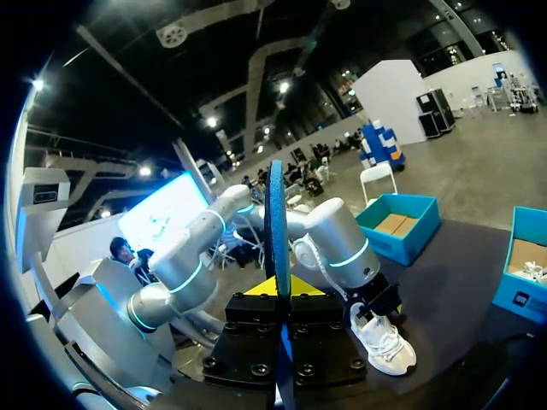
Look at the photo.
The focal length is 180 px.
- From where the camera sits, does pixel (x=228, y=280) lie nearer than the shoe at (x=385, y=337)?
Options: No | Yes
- No
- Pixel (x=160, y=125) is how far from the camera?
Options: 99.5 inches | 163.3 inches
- 163.3 inches
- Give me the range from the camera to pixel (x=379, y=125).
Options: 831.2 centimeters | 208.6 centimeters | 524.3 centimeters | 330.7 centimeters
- 330.7 centimeters
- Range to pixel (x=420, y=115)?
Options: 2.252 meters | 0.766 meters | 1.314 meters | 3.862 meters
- 3.862 meters
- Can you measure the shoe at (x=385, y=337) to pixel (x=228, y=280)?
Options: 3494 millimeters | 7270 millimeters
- 3494 millimeters
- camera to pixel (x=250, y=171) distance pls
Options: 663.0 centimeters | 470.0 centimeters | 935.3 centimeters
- 663.0 centimeters
